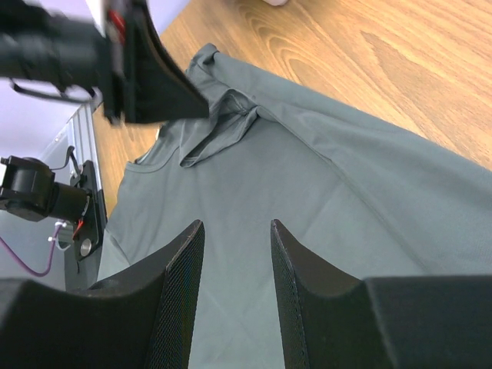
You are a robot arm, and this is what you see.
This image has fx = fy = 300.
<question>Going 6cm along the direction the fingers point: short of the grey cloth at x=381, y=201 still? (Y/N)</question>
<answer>Y</answer>
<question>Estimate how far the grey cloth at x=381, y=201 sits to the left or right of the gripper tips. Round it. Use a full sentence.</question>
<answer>Measured sideways from the fingers, the position of the grey cloth at x=381, y=201 is 13cm right.</answer>
